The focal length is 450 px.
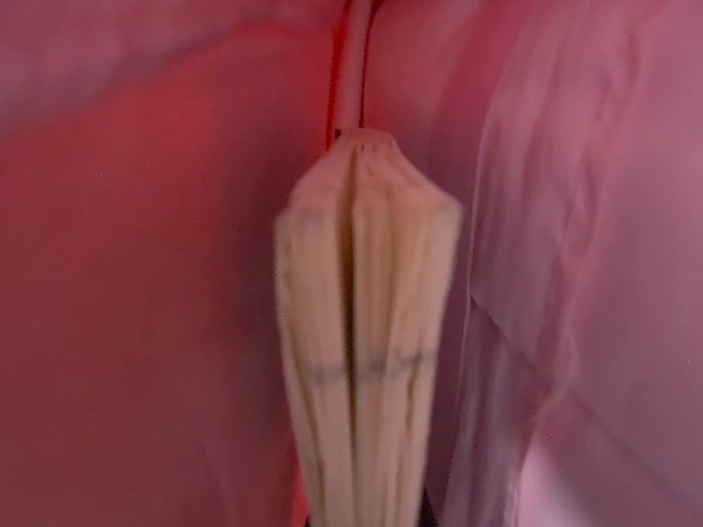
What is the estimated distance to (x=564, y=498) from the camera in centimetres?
9.8

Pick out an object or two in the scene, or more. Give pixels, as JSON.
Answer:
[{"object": "blurred book", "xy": [367, 341]}]

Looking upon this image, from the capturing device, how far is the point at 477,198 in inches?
3.82

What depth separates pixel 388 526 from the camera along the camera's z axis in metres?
0.062

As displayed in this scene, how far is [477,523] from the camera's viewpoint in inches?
4.63
